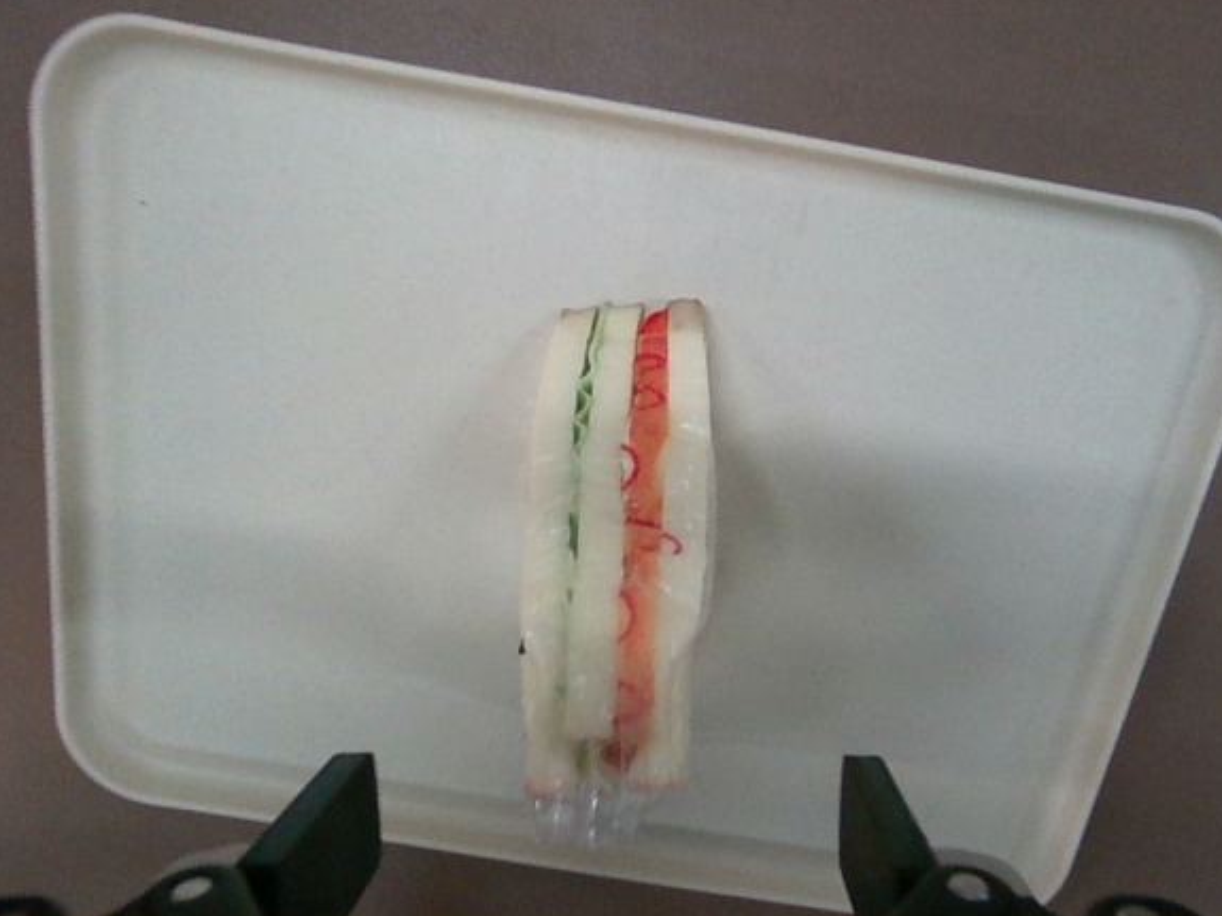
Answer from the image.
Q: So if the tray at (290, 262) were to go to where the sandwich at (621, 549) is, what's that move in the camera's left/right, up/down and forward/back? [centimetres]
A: Right: 11.1 centimetres; down: 8.9 centimetres; back: 5.6 centimetres
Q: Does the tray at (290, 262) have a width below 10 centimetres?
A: No
